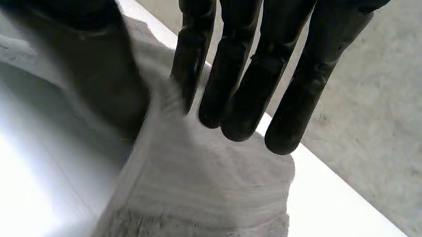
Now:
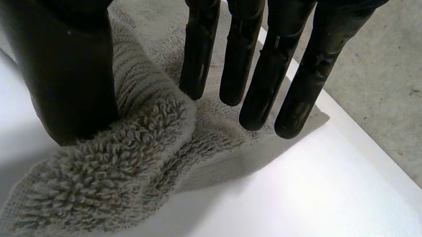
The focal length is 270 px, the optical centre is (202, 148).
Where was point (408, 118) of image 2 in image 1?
[414, 196]
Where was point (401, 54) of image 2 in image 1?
[396, 140]
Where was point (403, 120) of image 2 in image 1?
[410, 198]
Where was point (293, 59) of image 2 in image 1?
[301, 143]
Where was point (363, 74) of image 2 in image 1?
[366, 157]
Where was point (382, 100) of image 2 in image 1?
[387, 179]
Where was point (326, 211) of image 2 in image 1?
out of view
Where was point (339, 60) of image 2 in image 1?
[342, 144]
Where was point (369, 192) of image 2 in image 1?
out of view
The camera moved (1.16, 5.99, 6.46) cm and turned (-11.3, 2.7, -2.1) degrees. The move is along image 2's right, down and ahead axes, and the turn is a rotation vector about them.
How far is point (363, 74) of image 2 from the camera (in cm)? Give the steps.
Same point in image 1: (366, 157)
Lens distortion: small
With the camera's turn undone = (366, 157) rotated by (11.3, -2.7, 2.1) degrees = (351, 110)
Disparity in y = 110 - 74 = 36 px
Pixels from centre = 110 - 148 = -38 px
Depth = (focal length * move down - pixels from centre * move ahead) / disparity = (270 * 5.99 - (-38) * 6.46) / 36 = (1617.3 - (-245.48)) / 36 = 1862.78 / 36 = 51.7 cm
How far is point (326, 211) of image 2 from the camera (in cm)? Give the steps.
Same point in image 1: out of view, so can't triangulate
Estimated depth: about 31.1 cm
